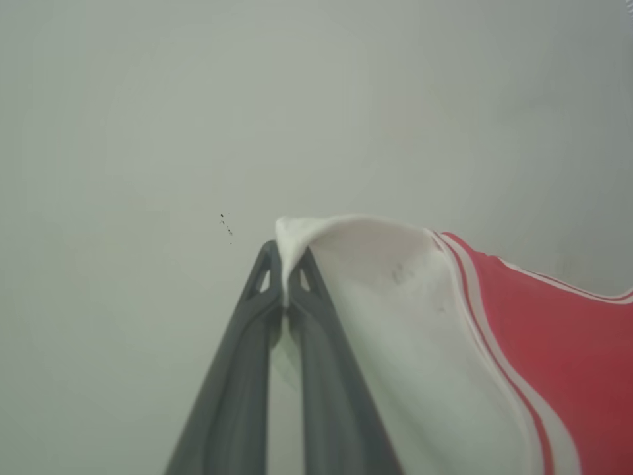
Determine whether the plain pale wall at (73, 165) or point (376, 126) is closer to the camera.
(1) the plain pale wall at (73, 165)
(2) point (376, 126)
(1) the plain pale wall at (73, 165)
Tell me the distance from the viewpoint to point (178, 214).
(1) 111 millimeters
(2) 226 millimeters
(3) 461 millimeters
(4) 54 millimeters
(3) 461 millimeters
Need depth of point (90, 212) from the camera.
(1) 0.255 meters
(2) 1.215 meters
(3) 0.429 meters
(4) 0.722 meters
(3) 0.429 meters
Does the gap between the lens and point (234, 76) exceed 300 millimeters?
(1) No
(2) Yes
(2) Yes
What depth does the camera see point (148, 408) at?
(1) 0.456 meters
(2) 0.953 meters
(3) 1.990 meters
(1) 0.456 meters
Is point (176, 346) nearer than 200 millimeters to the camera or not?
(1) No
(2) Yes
(1) No
